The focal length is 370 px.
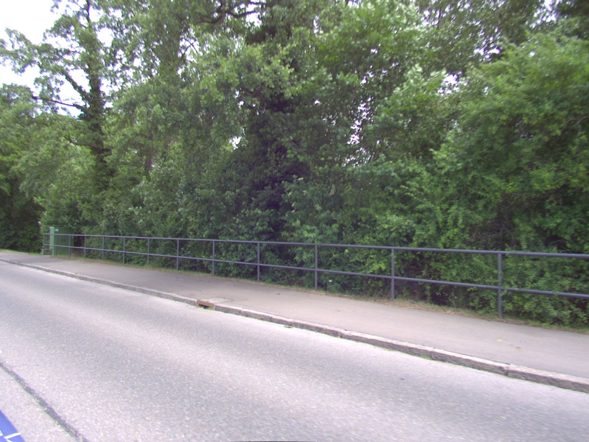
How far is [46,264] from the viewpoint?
15.4 m

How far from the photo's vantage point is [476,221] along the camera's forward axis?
702 centimetres

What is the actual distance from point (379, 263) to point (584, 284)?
3323 mm

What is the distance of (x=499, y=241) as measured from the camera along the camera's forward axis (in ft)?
28.2

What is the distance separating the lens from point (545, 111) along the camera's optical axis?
6250mm

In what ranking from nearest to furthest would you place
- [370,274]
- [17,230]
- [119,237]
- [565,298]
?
[565,298] < [370,274] < [119,237] < [17,230]

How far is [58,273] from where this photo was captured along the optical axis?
12.7 meters

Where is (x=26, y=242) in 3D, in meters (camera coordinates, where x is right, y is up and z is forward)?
(-22.26, -1.78, 29.28)

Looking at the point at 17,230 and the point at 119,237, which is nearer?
the point at 119,237

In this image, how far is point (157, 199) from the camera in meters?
14.1

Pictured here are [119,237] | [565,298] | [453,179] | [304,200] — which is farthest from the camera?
[119,237]

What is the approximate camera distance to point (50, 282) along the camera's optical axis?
1073cm

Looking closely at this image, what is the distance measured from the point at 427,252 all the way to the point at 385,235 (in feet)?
3.15

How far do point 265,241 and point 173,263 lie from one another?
4.58m

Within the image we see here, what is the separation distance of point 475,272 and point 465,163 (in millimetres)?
2004

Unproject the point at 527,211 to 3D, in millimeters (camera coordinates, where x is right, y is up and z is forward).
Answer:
(4346, 175, 7127)

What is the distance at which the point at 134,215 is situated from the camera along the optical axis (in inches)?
659

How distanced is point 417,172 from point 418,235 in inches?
54.7

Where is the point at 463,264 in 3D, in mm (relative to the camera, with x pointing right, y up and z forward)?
(3249, -808, 7279)

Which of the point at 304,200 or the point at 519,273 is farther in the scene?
the point at 304,200

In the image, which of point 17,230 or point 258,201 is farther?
point 17,230

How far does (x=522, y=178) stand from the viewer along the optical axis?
22.1 ft

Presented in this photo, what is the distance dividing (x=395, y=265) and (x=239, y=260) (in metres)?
4.72
